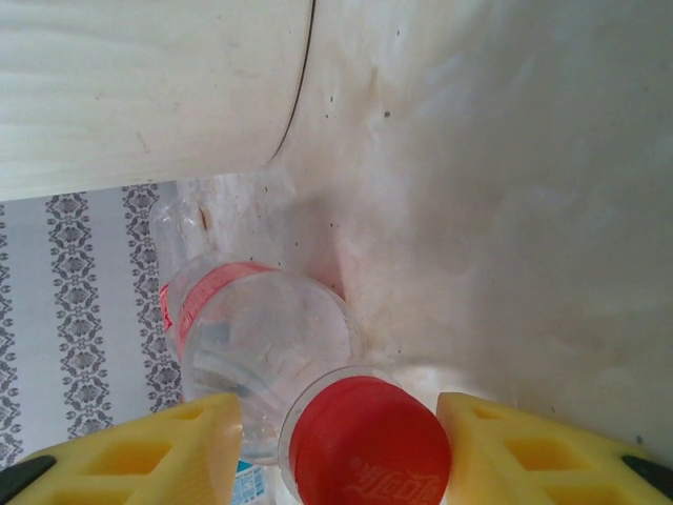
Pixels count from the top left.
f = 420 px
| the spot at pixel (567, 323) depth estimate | 7.5 cm |
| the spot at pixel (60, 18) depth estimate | 11.9 cm |
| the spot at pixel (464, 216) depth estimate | 9.6 cm |
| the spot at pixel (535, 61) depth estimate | 7.4 cm |
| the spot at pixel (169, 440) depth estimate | 7.0 cm |
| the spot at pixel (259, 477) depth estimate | 35.2 cm |
